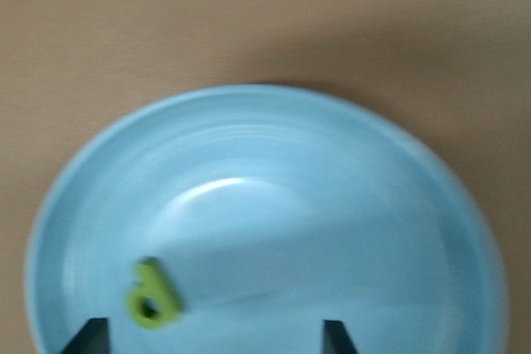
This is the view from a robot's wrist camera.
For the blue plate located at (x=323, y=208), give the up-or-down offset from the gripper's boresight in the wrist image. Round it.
Up by 5 cm
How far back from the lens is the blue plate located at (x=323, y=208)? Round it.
18 cm
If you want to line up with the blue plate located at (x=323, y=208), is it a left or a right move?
Right
